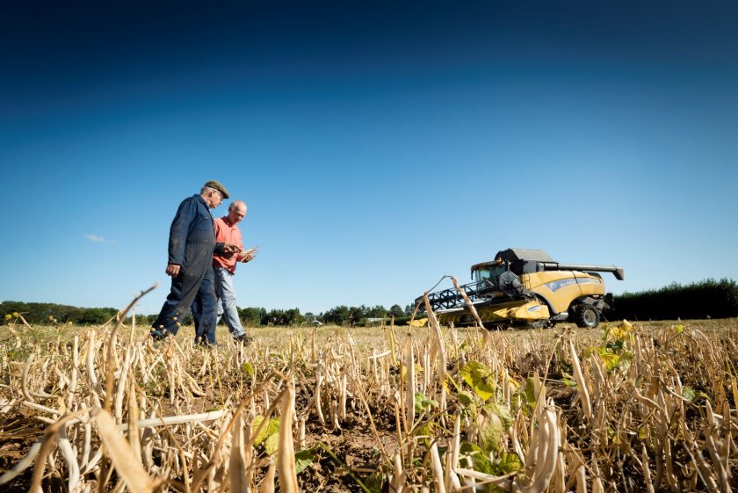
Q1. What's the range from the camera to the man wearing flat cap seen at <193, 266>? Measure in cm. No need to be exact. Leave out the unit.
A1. 479

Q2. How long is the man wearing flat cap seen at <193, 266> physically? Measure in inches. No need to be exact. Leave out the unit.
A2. 65

